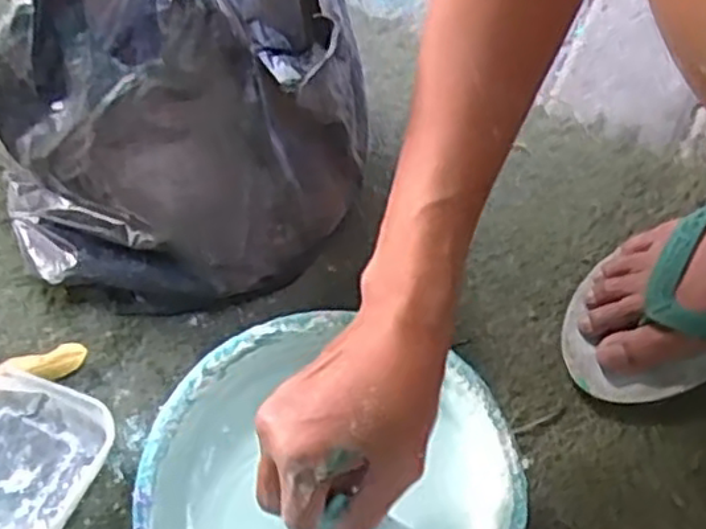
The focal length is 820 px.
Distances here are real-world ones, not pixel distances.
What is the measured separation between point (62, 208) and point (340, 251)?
0.179 m

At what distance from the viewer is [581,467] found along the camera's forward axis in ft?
1.585

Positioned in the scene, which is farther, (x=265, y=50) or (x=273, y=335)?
(x=265, y=50)

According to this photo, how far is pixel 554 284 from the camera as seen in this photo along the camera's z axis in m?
0.543

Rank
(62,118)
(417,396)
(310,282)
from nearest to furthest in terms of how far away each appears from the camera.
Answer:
(417,396) < (62,118) < (310,282)

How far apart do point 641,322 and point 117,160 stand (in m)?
0.320

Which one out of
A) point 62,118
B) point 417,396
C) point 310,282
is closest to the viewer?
point 417,396

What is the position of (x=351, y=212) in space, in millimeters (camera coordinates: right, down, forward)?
(0, -33, 541)

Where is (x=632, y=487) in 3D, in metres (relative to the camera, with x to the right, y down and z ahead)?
(0.169, 0.135, 0.476)

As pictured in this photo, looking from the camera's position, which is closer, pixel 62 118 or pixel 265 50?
pixel 62 118

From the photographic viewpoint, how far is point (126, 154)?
0.449m

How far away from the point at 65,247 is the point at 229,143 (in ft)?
0.477

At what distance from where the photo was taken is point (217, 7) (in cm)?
38.3

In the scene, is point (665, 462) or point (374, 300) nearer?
point (374, 300)

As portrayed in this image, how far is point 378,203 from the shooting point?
572 millimetres

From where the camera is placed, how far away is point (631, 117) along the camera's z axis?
1.984ft

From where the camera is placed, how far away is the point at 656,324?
0.488 meters

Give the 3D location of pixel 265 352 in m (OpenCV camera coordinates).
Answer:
(-0.049, 0.051, 0.462)

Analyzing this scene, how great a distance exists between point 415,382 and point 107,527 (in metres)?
0.241

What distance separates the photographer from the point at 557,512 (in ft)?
1.542

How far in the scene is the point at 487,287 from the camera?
0.541m

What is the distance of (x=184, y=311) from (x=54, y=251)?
0.287 feet

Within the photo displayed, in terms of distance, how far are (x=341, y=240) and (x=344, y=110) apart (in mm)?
96
